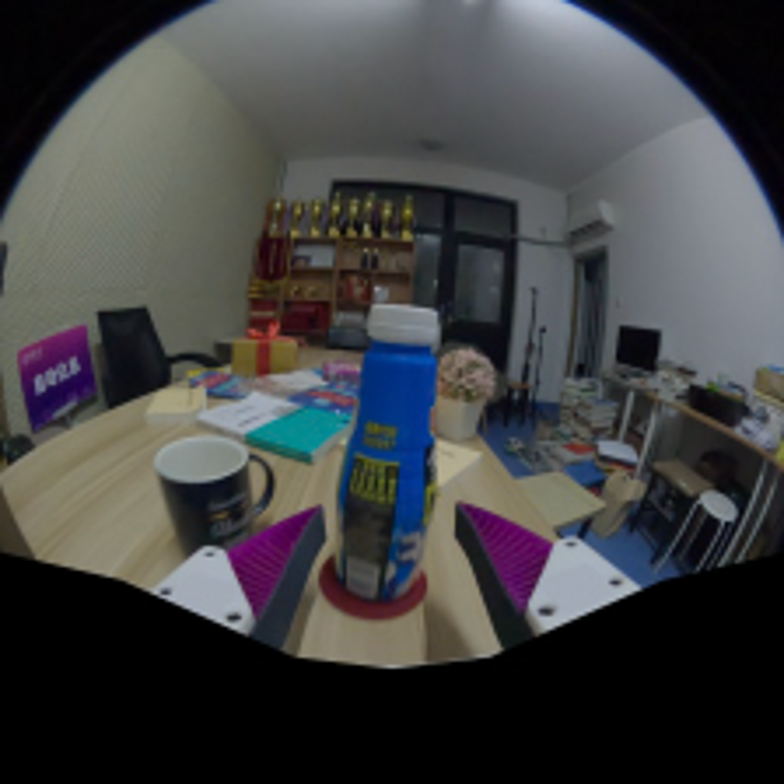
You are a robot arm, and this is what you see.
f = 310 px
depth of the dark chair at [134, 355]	1.109 m.
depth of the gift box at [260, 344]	0.817 m.
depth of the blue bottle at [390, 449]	0.125 m.
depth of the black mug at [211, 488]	0.163 m.
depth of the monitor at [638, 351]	1.978 m.
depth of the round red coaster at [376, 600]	0.148 m.
